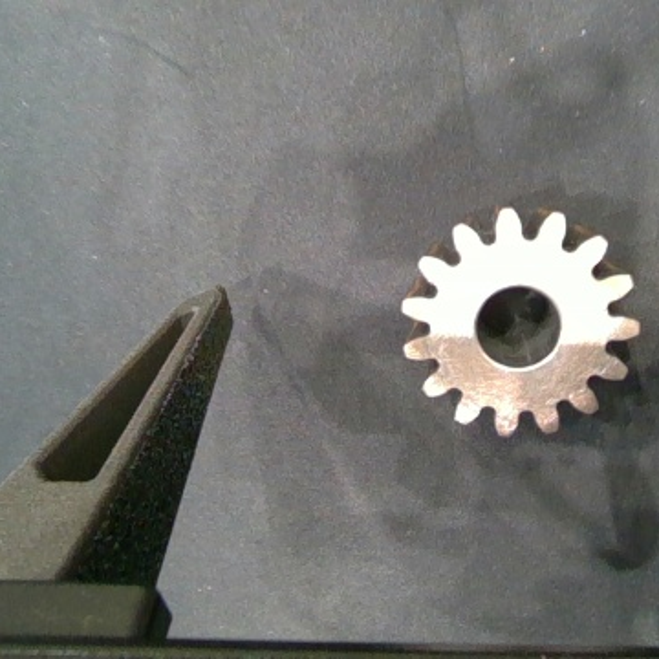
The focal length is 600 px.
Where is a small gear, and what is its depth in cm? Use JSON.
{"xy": [522, 326], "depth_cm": 12.5}
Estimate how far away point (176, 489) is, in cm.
9.5
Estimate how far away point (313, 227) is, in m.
0.132
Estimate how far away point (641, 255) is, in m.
0.127
